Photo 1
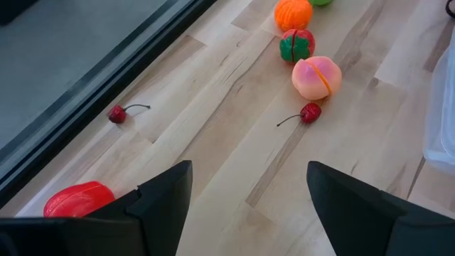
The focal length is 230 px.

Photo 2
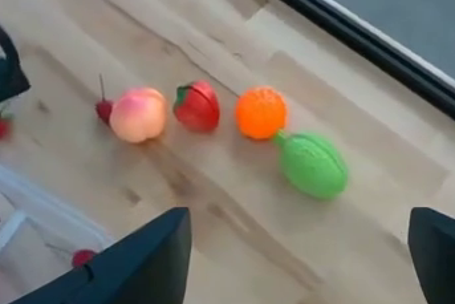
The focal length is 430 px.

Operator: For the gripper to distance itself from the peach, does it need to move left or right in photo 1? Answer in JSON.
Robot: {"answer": "left"}
